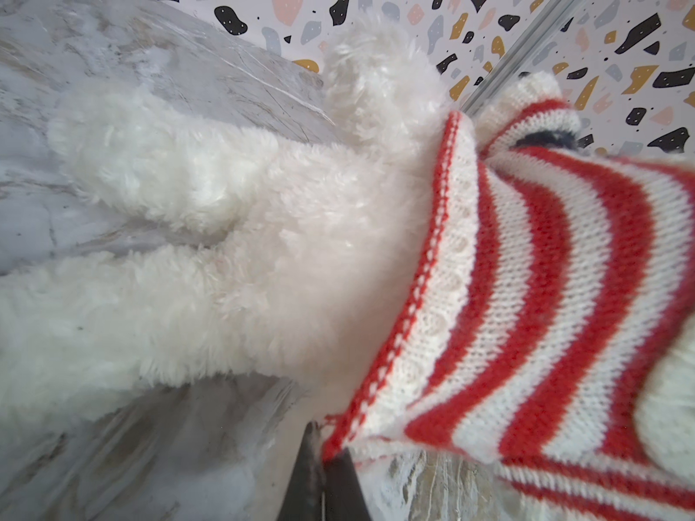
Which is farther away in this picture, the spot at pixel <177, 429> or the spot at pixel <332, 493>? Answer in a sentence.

Between the spot at pixel <177, 429> and the spot at pixel <332, 493>, the one lying at greater depth is the spot at pixel <177, 429>.

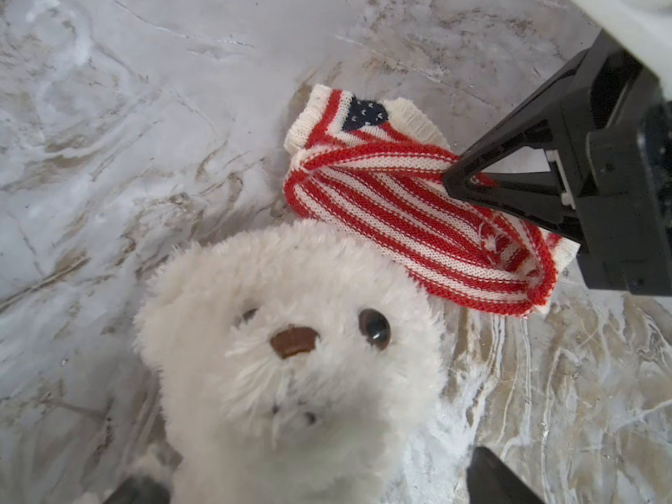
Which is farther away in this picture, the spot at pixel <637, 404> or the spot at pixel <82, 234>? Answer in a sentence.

Between the spot at pixel <637, 404> and the spot at pixel <82, 234>, the one lying at greater depth is the spot at pixel <637, 404>.

